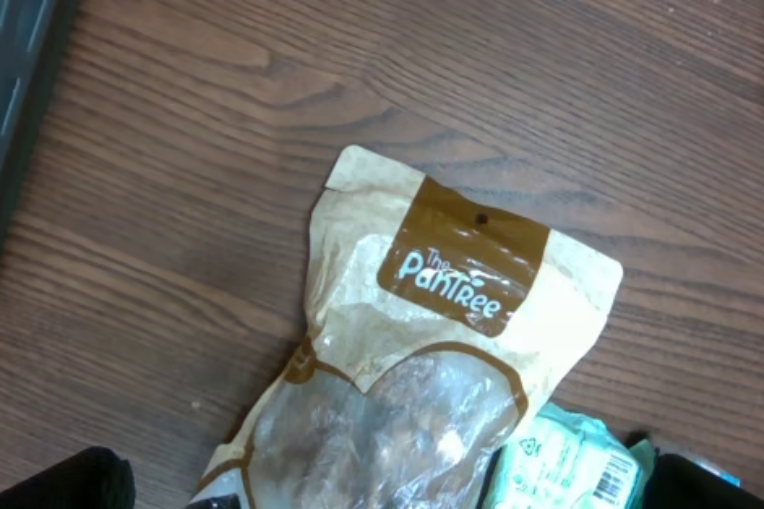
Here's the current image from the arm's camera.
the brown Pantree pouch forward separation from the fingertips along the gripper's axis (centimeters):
15
